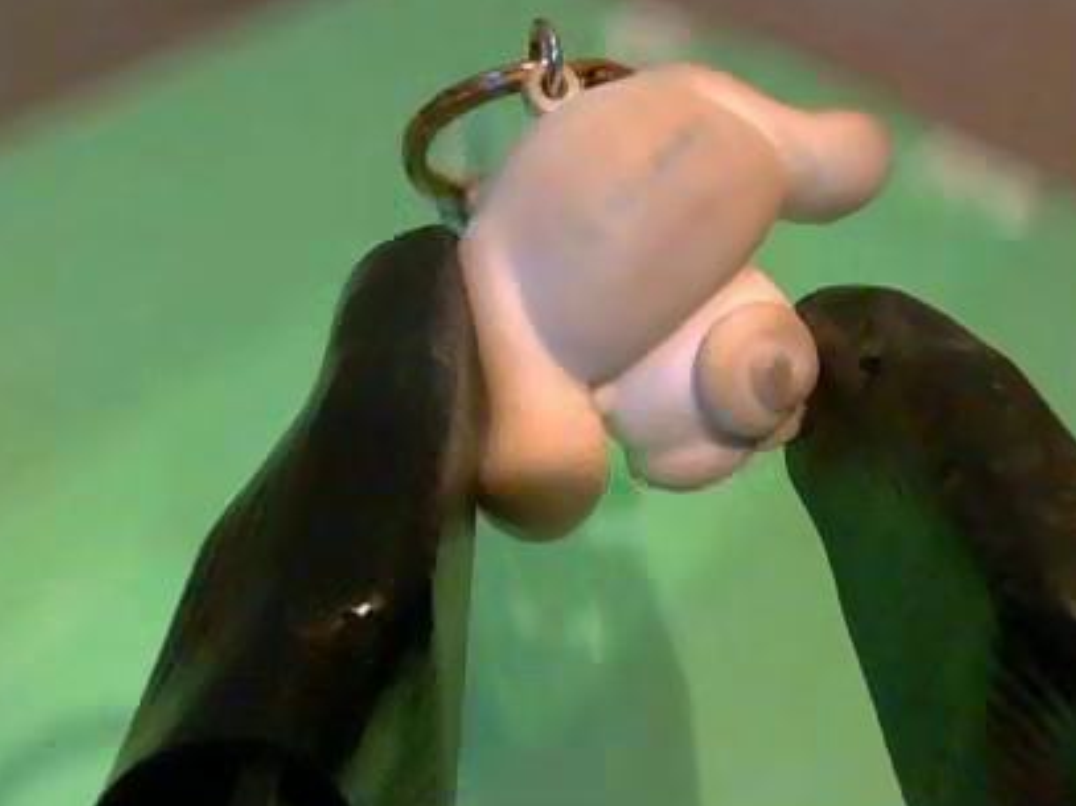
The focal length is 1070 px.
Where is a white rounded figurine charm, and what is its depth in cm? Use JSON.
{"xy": [630, 323], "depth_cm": 8.5}
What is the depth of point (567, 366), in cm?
8.7
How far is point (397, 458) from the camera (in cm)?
6.5
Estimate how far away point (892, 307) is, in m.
0.09
